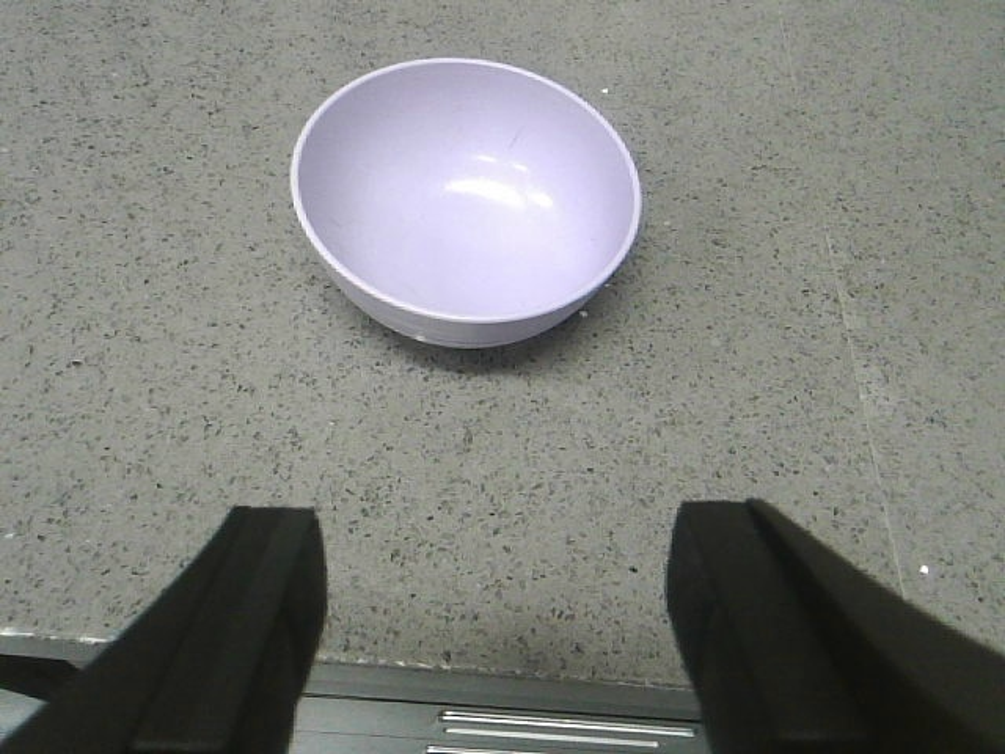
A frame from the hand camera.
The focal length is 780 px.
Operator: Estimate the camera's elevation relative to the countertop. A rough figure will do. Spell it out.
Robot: Two hundred seventy-four millimetres.
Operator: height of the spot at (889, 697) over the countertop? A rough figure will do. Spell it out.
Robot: Two hundred four millimetres.
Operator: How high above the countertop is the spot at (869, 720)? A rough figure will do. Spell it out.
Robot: Two hundred millimetres.
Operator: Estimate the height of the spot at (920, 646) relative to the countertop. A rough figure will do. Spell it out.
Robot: Two hundred one millimetres.
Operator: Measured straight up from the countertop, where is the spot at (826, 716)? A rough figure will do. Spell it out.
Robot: Two hundred millimetres.
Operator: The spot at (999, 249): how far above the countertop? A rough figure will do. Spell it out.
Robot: Zero millimetres.
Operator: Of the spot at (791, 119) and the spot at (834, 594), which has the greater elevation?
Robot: The spot at (834, 594).
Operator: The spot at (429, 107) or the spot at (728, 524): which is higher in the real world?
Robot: The spot at (728, 524).
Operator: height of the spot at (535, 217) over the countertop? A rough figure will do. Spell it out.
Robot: Nineteen millimetres.
